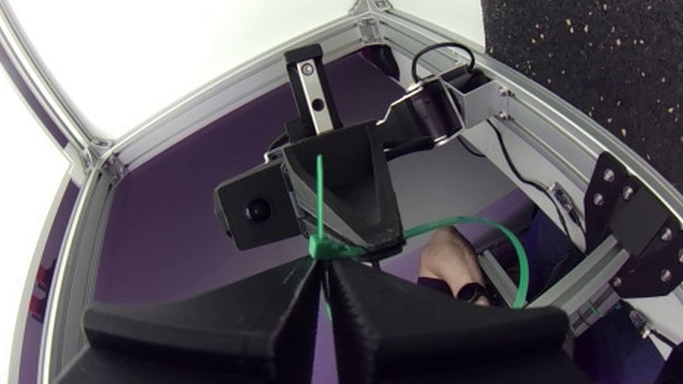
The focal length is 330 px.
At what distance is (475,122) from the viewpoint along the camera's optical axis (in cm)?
41.9

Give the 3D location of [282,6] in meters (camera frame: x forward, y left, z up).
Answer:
(0.625, 0.125, 0.395)

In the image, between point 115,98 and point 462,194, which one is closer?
point 115,98

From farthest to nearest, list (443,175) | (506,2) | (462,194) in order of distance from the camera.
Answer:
(443,175), (462,194), (506,2)

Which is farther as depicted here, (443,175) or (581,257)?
(443,175)

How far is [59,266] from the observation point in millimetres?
406

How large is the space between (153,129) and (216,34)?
25.5 cm

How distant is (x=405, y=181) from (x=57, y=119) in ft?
5.149

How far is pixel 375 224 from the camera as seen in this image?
10.9 centimetres

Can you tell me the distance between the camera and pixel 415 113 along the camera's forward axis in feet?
1.244

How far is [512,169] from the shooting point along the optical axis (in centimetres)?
51.4

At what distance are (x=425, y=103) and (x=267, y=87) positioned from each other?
0.424m

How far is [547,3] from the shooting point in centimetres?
25.3

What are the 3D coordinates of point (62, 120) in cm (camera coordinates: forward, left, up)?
(54.6, 63.2, 15.1)

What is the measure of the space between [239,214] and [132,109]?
25.09 inches

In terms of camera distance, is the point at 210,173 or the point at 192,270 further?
the point at 210,173

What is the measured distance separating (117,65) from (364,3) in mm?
563

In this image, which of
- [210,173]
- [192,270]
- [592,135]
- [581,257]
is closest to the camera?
[592,135]

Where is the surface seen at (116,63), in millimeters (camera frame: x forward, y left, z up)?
(560, 485, 271)

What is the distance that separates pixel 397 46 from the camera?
0.641 m

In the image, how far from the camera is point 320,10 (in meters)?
0.659

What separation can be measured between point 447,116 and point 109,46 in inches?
26.45

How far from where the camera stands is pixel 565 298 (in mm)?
214
